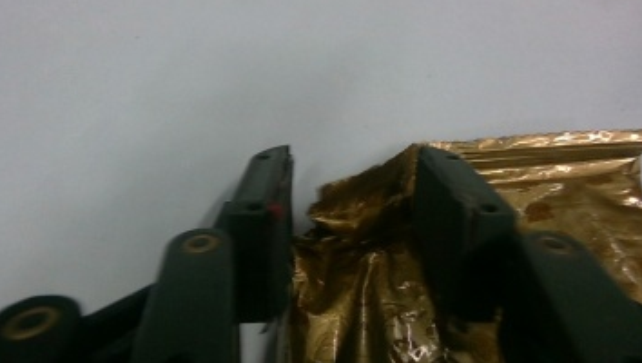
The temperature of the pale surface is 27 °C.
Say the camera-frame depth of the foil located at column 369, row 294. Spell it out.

Eight centimetres

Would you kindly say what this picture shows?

Two black gripper fingers are positioned around the crumpled end of a shiny gold foil packet on a plain pale surface.

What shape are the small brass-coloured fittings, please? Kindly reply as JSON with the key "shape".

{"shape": "round"}

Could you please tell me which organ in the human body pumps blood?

The heart pumps blood around the human body.

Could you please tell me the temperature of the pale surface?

The pale surface is at 27 °C.

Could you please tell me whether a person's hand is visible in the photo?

No, there isn't one.

